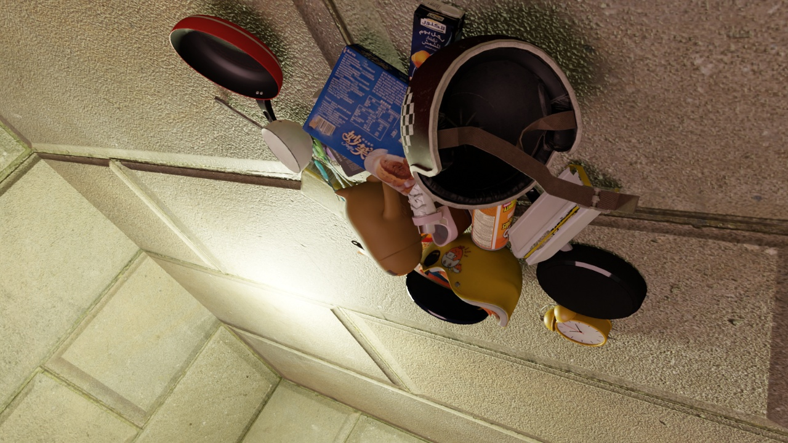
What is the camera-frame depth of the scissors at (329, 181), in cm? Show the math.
Opposite edges: (312, 161), (343, 198)
Actual size across the view ~ 10.0 cm
Size in pixels = sqrt((343 - 312)**2 + (198 - 161)**2) = 48 px
Focal length ~ 560 px
Distance = focal length * actual size / size in pixels = 560 * 10.0 / 48 = 116.7 cm
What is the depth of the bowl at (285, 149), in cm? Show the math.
Opposite edges: (270, 122), (307, 165)
Actual size across the view ~ 11.5 cm
Size in pixels = sqrt((307 - 270)**2 + (165 - 122)**2) = 57 px
Distance = focal length * actual size / size in pixels = 560 * 11.5 / 57 = 113.0 cm
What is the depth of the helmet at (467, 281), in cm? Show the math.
Opposite edges: (425, 246), (516, 305)
Actual size across the view ~ 22.1 cm
Size in pixels = sqrt((516 - 425)**2 + (305 - 246)**2) = 108 px
Distance = focal length * actual size / size in pixels = 560 * 22.1 / 108 = 114.6 cm
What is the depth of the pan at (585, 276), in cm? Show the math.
Opposite edges: (539, 262), (643, 302)
Actual size across the view ~ 20.6 cm
Size in pixels = sqrt((643 - 539)**2 + (302 - 262)**2) = 111 px
Distance = focal length * actual size / size in pixels = 560 * 20.6 / 111 = 103.9 cm
